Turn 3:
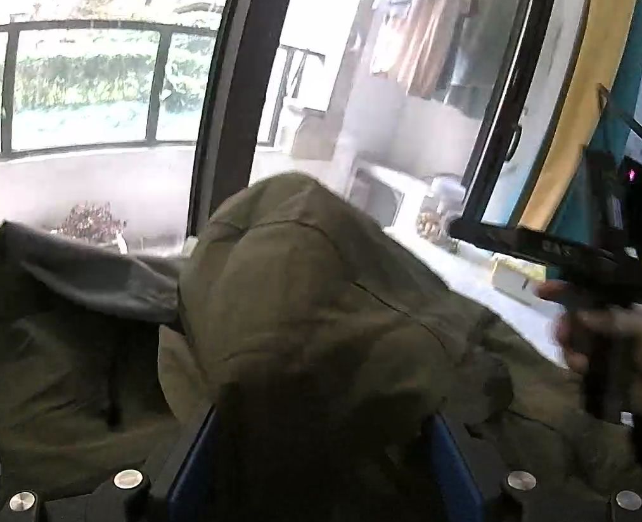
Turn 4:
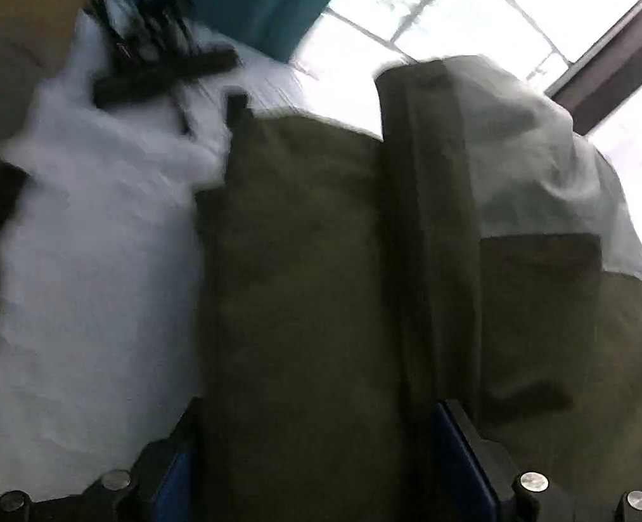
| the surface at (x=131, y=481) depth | 0.06 metres |
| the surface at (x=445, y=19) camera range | 1.51 metres |
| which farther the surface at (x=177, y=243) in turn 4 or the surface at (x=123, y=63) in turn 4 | the surface at (x=123, y=63) in turn 4 |
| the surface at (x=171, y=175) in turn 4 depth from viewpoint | 0.16 metres |
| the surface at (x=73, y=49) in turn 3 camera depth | 1.19 metres |
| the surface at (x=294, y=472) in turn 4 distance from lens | 0.08 metres |
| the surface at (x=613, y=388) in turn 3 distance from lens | 0.20 metres |
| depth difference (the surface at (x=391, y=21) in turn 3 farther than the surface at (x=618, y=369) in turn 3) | 1.21 metres |
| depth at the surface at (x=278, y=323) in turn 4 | 0.10 metres |
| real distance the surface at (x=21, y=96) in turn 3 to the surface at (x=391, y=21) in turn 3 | 1.54 metres |
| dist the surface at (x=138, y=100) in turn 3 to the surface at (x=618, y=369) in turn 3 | 1.83 metres |
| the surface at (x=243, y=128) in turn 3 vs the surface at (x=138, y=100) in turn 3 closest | the surface at (x=243, y=128) in turn 3 |
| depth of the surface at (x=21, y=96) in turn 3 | 1.13 metres |
